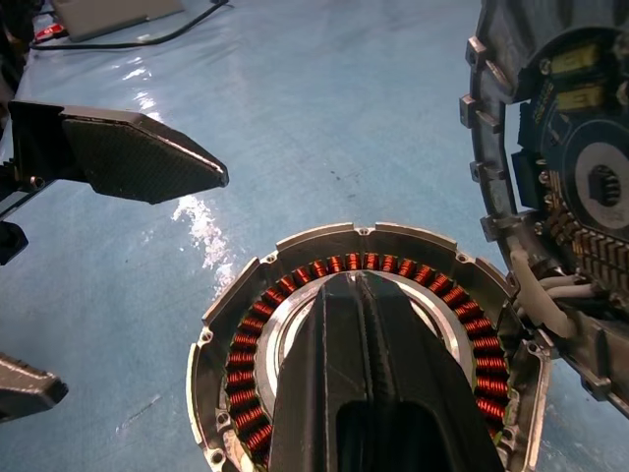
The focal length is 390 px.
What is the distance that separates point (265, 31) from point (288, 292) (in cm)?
40.2

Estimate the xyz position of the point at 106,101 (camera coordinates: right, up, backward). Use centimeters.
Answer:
(-19.3, 12.8, -36.1)

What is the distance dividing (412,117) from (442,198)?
3.33 inches

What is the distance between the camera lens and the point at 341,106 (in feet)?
0.916

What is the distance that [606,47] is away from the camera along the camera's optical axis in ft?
0.198

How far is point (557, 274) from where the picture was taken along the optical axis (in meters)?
0.091

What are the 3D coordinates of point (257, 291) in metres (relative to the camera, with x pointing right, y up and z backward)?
(-0.018, -0.018, -0.128)

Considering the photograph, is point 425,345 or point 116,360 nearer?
point 425,345

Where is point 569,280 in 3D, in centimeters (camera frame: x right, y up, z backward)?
(5.7, -0.9, -8.6)

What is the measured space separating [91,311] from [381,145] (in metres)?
0.178

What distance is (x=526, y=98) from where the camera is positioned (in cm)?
8.4

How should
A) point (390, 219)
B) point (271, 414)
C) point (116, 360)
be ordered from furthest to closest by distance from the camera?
point (390, 219) → point (116, 360) → point (271, 414)

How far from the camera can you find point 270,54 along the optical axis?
1.253 feet

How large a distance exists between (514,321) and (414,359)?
5.8cm

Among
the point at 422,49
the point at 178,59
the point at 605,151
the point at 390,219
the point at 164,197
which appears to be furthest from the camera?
the point at 178,59

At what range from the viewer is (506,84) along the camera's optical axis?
0.274ft

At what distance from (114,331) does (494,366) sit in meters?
0.145

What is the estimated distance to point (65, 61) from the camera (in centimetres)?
48.2

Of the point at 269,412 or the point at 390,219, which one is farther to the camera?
the point at 390,219

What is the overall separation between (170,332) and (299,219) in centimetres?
8.0

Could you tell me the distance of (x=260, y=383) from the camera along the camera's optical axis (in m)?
0.106

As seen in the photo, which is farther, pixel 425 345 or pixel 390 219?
pixel 390 219

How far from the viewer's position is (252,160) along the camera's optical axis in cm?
24.5
